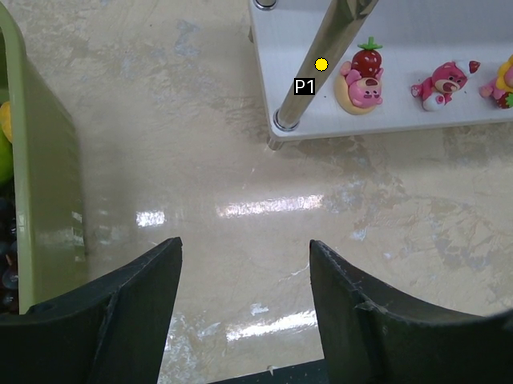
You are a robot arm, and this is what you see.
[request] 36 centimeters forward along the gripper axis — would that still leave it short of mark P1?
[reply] nope
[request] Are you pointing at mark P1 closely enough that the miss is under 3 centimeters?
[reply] nope
